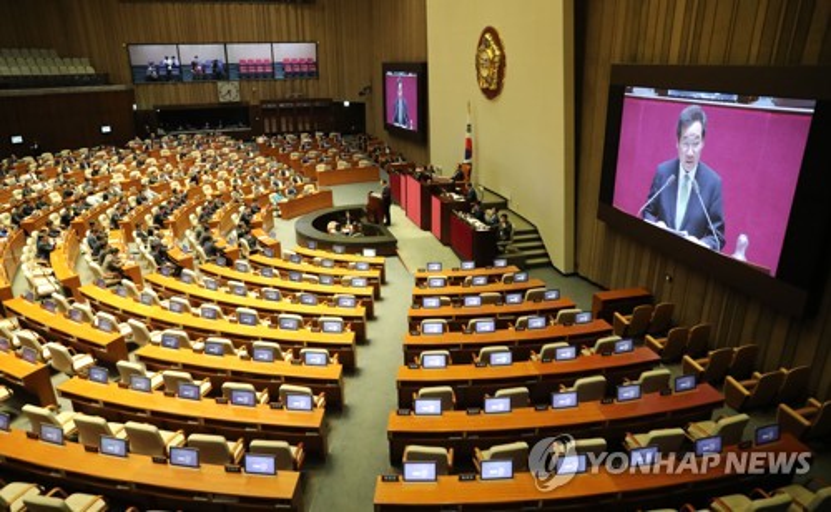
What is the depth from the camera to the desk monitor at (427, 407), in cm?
681.8
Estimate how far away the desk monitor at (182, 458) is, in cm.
588.7
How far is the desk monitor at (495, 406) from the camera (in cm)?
681.2
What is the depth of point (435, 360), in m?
7.953
